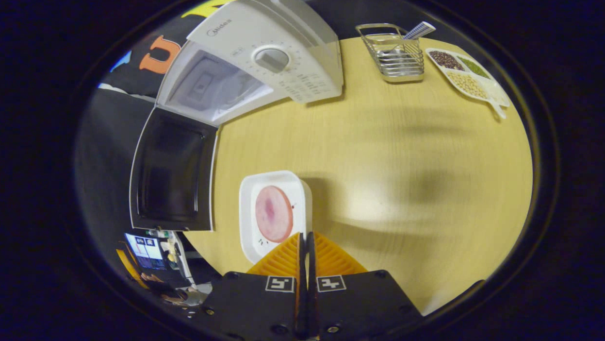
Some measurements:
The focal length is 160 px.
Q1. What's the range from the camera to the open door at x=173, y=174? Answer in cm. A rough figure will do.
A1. 25

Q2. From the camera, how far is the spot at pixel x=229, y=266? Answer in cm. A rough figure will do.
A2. 27

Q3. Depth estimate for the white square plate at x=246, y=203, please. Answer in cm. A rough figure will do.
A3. 21

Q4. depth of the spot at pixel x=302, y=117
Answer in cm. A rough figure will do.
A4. 21

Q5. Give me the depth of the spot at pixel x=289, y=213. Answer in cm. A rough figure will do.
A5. 16

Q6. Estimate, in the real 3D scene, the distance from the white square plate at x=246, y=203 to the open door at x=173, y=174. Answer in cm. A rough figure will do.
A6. 20

